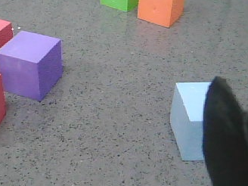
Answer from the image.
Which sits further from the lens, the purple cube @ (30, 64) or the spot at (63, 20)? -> The spot at (63, 20) is more distant.
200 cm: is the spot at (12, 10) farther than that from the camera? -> no
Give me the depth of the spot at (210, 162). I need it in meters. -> That's 0.110 m.
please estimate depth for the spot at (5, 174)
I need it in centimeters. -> 38.7 cm from the camera.
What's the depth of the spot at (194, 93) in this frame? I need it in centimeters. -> That's 40.8 cm.
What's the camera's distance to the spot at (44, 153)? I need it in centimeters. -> The depth is 41.0 cm.
